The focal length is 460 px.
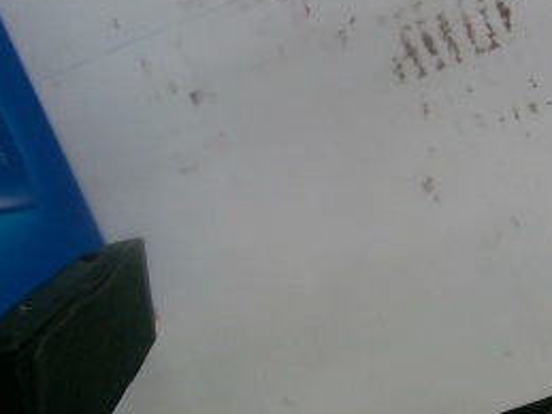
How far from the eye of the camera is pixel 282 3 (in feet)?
0.855

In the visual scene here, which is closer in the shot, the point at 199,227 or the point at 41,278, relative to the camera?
the point at 41,278

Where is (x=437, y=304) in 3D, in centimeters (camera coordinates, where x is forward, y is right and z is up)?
(28.1, 10.2, -6.1)

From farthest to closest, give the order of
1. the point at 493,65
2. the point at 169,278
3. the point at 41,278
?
1. the point at 169,278
2. the point at 493,65
3. the point at 41,278

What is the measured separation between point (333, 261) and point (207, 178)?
0.090m

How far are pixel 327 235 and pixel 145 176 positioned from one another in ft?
0.370

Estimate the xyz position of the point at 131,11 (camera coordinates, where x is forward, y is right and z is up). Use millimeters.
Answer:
(266, -79, 107)

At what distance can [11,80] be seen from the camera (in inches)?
10.11

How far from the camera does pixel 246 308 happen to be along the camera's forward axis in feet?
0.947

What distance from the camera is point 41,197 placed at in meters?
0.242

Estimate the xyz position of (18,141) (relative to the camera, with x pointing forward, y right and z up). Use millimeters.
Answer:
(240, -127, 32)

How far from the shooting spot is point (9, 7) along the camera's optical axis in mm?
270

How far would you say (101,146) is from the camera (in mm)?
279

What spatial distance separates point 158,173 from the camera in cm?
27.9

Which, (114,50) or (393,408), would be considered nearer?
(114,50)

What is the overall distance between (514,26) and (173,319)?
265 millimetres

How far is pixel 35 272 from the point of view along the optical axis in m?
0.217

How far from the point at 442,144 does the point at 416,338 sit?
0.401 ft

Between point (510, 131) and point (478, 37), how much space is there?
5.7 cm

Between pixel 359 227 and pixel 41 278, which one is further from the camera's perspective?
pixel 359 227

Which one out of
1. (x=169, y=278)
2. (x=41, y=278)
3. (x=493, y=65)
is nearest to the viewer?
(x=41, y=278)

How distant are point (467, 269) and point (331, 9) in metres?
0.173

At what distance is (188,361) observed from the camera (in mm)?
296
